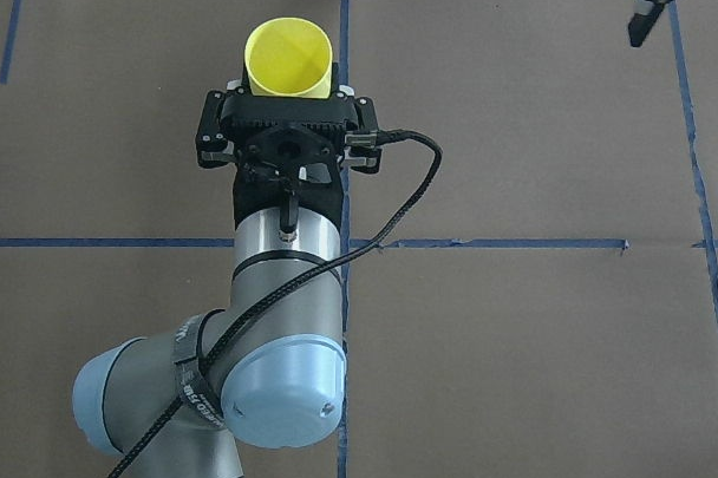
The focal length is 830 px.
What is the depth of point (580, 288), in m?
0.883
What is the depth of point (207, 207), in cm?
91.1
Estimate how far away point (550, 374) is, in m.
0.849
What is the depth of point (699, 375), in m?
0.848
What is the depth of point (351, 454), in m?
0.817
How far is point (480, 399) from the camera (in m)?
0.835
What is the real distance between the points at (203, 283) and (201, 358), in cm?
37.2
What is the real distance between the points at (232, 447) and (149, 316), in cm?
33.9
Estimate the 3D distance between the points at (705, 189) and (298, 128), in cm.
59.2
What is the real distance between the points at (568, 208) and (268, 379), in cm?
53.8
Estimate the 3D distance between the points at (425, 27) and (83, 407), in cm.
66.6
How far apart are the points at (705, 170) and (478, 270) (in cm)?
29.1
